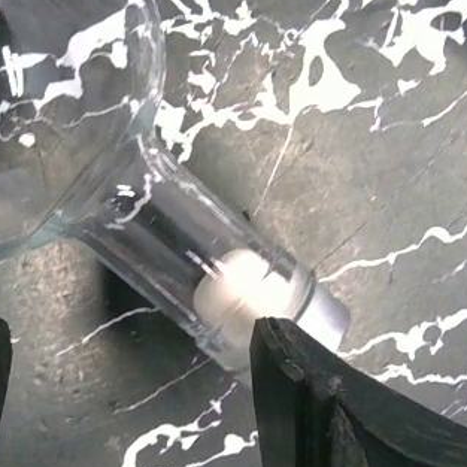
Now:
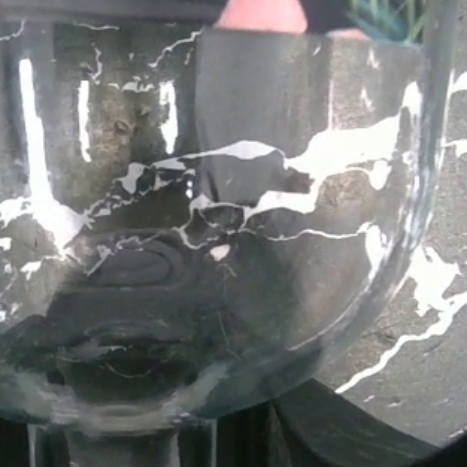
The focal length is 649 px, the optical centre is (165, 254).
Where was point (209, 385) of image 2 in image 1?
moved
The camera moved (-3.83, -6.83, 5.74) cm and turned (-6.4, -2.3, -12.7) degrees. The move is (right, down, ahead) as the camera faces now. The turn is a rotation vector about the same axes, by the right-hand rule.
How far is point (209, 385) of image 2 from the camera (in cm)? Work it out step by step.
In image 1: it moved, so can't triangulate
Depth ≈ 8.2 cm
